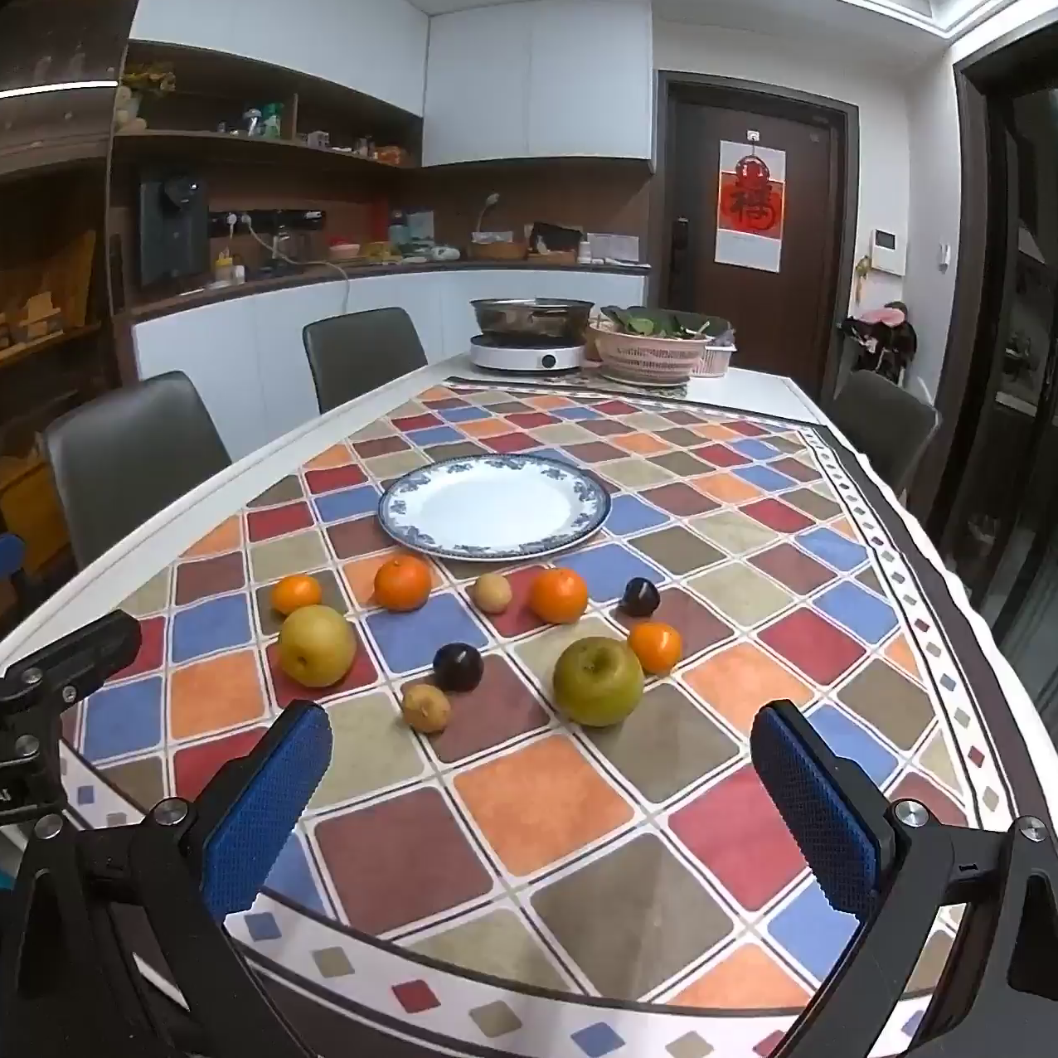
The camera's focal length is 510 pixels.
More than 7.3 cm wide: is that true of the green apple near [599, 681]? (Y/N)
N
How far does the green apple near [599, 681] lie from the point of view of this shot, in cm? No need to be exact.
I'd say 25 cm.
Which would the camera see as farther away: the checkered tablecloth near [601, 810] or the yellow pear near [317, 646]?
The yellow pear sits farther back.
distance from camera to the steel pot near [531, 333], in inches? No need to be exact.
The steel pot near [531, 333] sits about 38 in away.
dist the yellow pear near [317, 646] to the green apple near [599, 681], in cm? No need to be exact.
~16 cm
